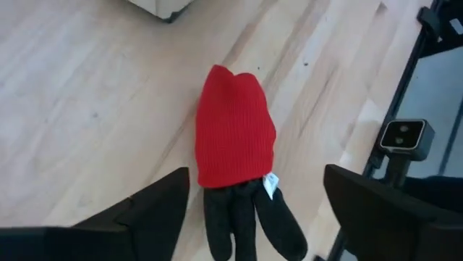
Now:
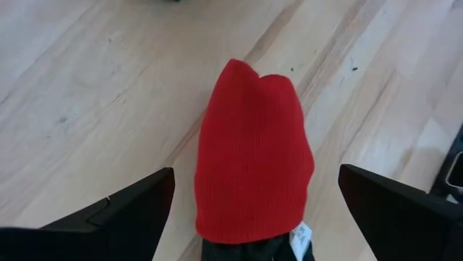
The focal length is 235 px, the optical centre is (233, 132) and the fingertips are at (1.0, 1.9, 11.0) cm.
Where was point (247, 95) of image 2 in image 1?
[225, 88]
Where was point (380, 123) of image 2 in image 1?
[328, 105]
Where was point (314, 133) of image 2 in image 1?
[279, 114]
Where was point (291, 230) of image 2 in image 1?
[263, 175]
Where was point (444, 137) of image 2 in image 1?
[379, 112]
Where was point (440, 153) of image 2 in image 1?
[377, 124]
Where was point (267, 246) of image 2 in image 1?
[248, 186]
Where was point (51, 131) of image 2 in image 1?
[88, 124]
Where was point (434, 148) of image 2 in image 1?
[372, 121]
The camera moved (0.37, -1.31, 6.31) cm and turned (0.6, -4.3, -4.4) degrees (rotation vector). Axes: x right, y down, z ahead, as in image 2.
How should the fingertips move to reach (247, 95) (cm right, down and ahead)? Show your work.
Same point in image 1: (225, 88)
Lens distortion: small
Corrected for the turn = (225, 88) rotated by (-0.6, 4.3, 4.4) degrees = (246, 91)
Parallax in y = 91 - 95 = -4 px, too small to triangulate
Estimated depth ≈ 12.2 cm
Right of the camera = (x - centre x) · depth / focal length = (247 - 233) · 12.2 / 235 = 0.7 cm
Down from the camera = (y - centre y) · depth / focal length = (95 - 132) · 12.2 / 235 = -1.9 cm
From the fingertips = (right, down, depth) - fingertips = (0.7, -1.9, 12.2) - (1.0, 1.9, 11.0) = (-0.3, -3.8, 1.2) cm
Is that point where the fingertips would close? no
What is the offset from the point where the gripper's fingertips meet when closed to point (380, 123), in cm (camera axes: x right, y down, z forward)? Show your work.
Same point in image 1: (328, 105)
Lens distortion: small
Corrected for the turn = (328, 105) rotated by (-0.6, 4.3, 4.4) degrees = (351, 115)
Parallax in x = 351 - 380 = -29 px
Pixels from centre = 351 - 233 = 118 px
Depth = (focal length · move right - pixels from centre · move ahead) / parallax = (235 · 0.37 - 118 · 6.31) / (-29) = (86.95 - 744.58) / (-29) = -657.63 / (-29) = 22.7 cm
Right of the camera = (x - centre x) · depth / focal length = (380 - 233) · 22.7 / 235 = 14.2 cm
Down from the camera = (y - centre y) · depth / focal length = (123 - 132) · 22.7 / 235 = -0.9 cm
From the fingertips = (right, down, depth) - fingertips = (14.2, -0.9, 22.7) - (1.0, 1.9, 11.0) = (13.2, -2.8, 11.7) cm
Is that point where the fingertips would close? no
